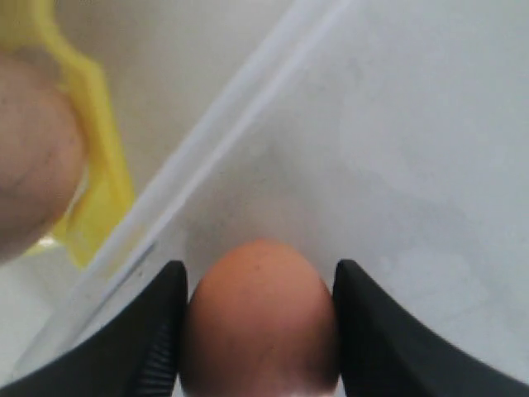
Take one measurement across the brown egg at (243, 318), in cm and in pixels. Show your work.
True size: about 3.7 cm
Edges: (186, 318), (335, 318)
Apparent size = 335 - 186 = 149 px
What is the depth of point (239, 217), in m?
0.131
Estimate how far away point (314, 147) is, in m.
0.124
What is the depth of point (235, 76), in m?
0.120
